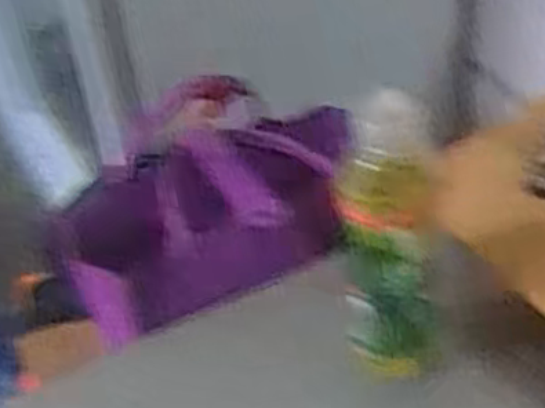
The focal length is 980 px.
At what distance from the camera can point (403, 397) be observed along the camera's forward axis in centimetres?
68.3

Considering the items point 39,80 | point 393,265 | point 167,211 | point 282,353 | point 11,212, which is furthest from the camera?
point 11,212

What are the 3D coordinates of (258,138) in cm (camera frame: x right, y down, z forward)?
(-1.3, -6.4, 96.4)

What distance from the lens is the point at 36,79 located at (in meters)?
1.727

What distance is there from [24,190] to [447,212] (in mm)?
1263

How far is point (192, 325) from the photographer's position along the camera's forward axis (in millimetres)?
799

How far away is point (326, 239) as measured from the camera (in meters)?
0.838

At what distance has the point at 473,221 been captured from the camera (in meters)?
0.818

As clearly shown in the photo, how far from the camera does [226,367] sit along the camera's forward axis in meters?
0.757

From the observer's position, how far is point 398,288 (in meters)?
0.687

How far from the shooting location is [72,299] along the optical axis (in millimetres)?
1295

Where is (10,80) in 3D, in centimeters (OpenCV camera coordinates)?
(-49.0, -23.1, 184.6)

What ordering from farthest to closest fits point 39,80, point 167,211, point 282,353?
point 39,80 → point 167,211 → point 282,353

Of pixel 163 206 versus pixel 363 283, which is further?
pixel 163 206

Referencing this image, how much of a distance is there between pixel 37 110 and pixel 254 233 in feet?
3.377

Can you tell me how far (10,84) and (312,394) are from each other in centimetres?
130.7

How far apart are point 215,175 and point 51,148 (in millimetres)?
973

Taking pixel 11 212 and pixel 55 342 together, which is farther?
pixel 11 212

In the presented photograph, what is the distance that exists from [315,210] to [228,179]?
103mm

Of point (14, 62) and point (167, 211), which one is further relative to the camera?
point (14, 62)

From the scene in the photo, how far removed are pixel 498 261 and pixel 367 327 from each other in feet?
0.387

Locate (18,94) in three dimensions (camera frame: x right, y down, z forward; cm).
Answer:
(-47.2, -20.3, 183.4)

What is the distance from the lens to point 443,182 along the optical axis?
2.665 ft
